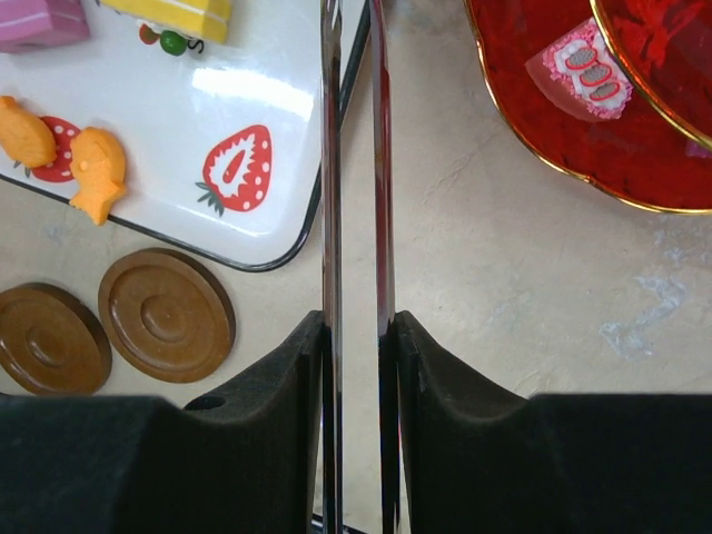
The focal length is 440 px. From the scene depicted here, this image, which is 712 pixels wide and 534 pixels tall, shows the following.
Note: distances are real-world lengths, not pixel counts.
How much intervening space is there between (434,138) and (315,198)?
0.080m

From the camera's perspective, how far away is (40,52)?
0.284 metres

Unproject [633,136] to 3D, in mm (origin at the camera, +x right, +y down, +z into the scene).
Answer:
(149, -75, 238)

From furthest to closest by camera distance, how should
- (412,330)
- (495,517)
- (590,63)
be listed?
(590,63) → (412,330) → (495,517)

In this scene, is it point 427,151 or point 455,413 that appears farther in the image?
point 427,151

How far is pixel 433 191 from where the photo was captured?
272mm

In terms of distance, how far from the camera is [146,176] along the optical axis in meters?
0.300

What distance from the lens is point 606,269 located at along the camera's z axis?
0.879 feet

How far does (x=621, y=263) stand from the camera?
0.265m

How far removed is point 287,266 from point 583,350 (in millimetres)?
208

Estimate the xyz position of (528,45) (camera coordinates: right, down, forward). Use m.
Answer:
(0.089, -0.122, 0.231)

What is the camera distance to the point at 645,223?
25.5cm

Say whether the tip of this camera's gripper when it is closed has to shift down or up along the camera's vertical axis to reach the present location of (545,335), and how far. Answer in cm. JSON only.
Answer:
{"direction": "down", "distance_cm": 2.6}

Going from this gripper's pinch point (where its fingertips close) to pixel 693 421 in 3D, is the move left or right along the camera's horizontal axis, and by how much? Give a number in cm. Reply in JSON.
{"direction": "right", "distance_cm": 2.6}

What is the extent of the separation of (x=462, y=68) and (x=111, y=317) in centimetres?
30.8

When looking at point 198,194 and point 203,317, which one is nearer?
point 198,194

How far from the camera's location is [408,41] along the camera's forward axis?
9.69 inches

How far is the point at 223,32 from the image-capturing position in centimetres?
25.4

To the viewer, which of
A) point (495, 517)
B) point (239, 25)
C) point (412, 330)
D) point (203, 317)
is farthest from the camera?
point (203, 317)

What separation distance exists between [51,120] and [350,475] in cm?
34.8

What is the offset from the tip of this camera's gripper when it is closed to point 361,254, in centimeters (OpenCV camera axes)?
(0.0, -2.8, 14.5)

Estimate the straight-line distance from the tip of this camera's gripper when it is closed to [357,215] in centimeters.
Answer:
14.6

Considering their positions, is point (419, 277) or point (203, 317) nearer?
point (419, 277)

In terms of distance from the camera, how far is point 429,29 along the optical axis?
24.2 centimetres

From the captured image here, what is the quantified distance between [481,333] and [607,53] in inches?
6.93

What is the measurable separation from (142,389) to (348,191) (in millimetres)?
250

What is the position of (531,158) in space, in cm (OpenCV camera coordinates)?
(9.8, -6.7, 25.5)
